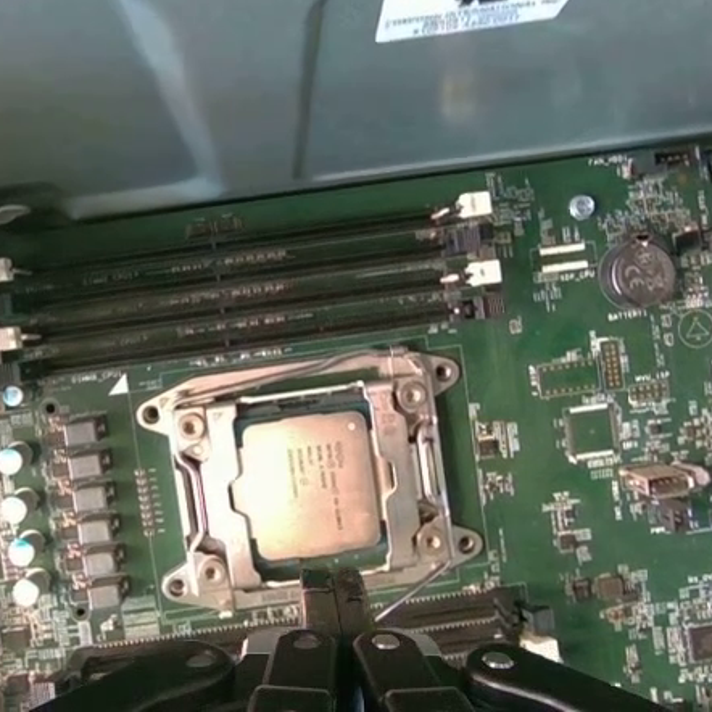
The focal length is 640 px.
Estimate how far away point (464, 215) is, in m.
0.190
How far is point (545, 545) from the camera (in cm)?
20.5
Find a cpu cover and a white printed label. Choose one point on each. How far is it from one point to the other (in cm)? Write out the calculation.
Cpu cover: at (411, 472), depth ≈ 19.8 cm
White printed label: at (484, 0), depth ≈ 9.6 cm
Gap in the image plane ≈ 9.4 cm
Depth gap = 19.8 − 9.6 = 10.2 cm
Distance = √(gap in the image plane² + depth gap²) = √(9.4² + 10.2²) = 13.9 cm
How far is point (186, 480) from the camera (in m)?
0.199
